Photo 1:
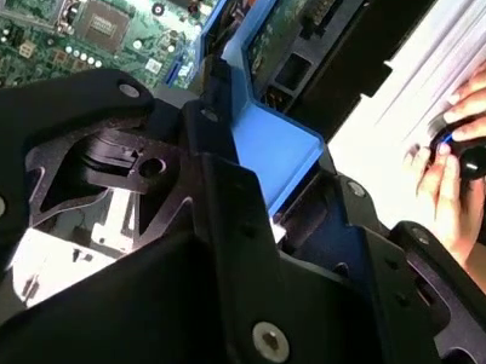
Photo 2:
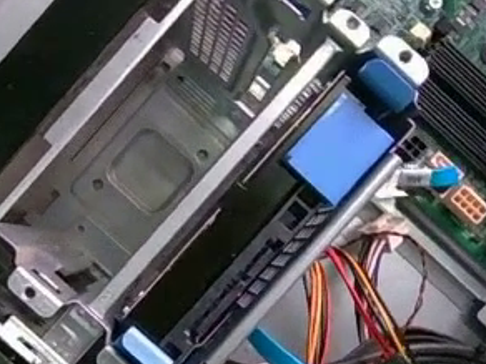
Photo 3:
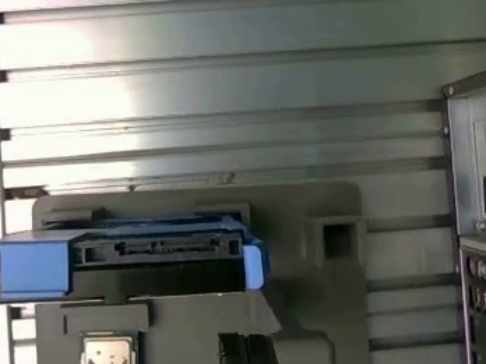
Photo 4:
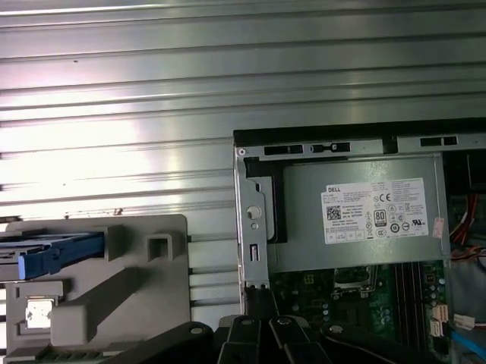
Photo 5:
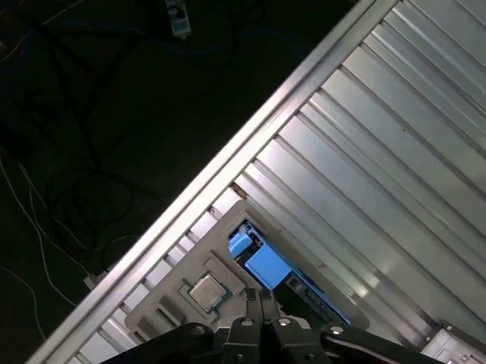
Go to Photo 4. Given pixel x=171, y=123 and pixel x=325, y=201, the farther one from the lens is pixel x=171, y=123.
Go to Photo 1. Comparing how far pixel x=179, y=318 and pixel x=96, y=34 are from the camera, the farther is pixel x=96, y=34.
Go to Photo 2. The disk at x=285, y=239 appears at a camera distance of 20 cm.
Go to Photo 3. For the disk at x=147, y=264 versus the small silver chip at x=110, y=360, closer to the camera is the disk.
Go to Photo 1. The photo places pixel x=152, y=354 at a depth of 7 cm.
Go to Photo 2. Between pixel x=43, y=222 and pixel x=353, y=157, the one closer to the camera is pixel x=353, y=157.
